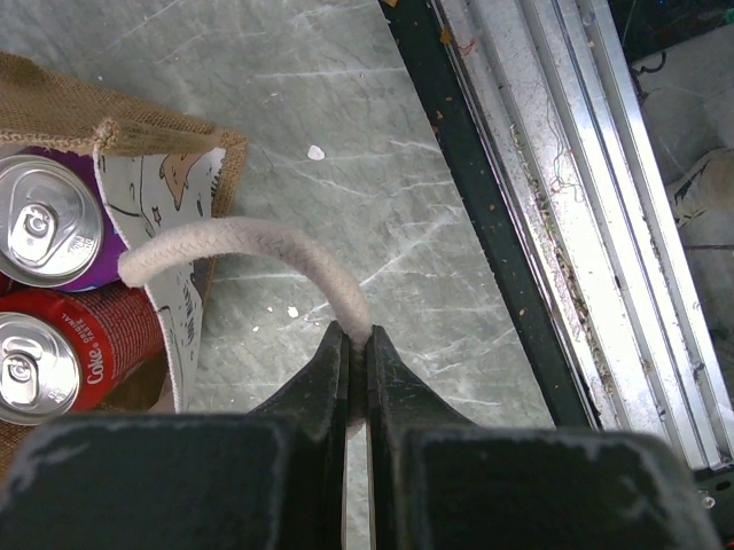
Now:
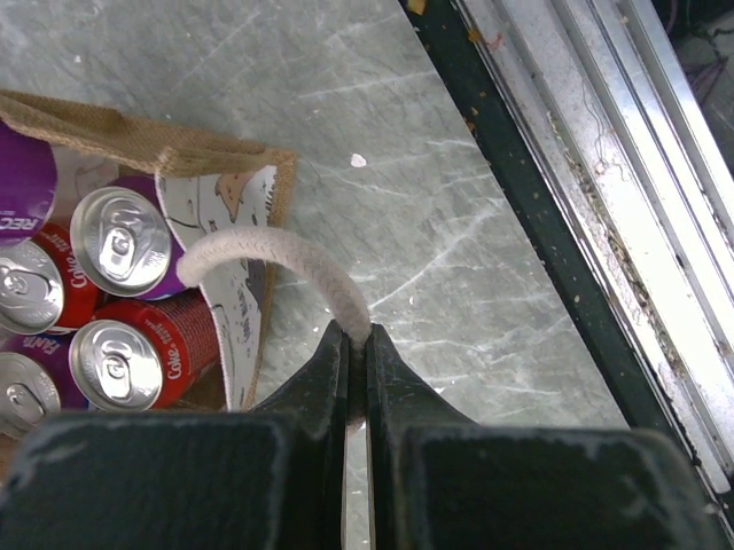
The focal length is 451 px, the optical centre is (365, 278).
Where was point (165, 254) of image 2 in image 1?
[94, 241]
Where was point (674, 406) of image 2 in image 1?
[602, 418]
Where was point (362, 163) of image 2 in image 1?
[320, 156]
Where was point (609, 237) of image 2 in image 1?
[557, 254]
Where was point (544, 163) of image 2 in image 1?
[503, 175]
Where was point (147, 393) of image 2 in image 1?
[59, 399]
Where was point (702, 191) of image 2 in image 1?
[643, 218]
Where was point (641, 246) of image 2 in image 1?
[586, 266]
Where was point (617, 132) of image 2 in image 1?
[574, 153]
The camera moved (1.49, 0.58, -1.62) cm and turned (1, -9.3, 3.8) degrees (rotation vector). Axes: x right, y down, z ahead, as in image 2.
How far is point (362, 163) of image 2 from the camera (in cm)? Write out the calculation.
In image 1: (320, 156)
Lens distortion: small
With the camera's turn undone = (320, 156) rotated by (-1, 9.3, -3.8) degrees = (386, 166)
Disparity in x = 386 − 362 = 24 px
Pixels from centre = 386 − 365 = 21 px
Depth = (focal length × move right − pixels from centre × move ahead) ÷ disparity = (451 × 1.49 − 21 × (-1.62)) ÷ 24 = (671.99 − (-34.02)) ÷ 24 = 706.01 ÷ 24 = 29.4 cm
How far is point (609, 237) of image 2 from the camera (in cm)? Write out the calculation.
In image 1: (557, 254)
Lens distortion: small
With the camera's turn undone = (557, 254) rotated by (-1, 9.3, -3.8) degrees = (648, 244)
Disparity in x = 648 − 609 = 39 px
Pixels from centre = 648 − 365 = 283 px
Depth = (focal length × move right − pixels from centre × move ahead) ÷ disparity = (451 × 1.49 − 283 × (-1.62)) ÷ 39 = (671.99 − (-458.46)) ÷ 39 = 1130.45 ÷ 39 = 29.0 cm
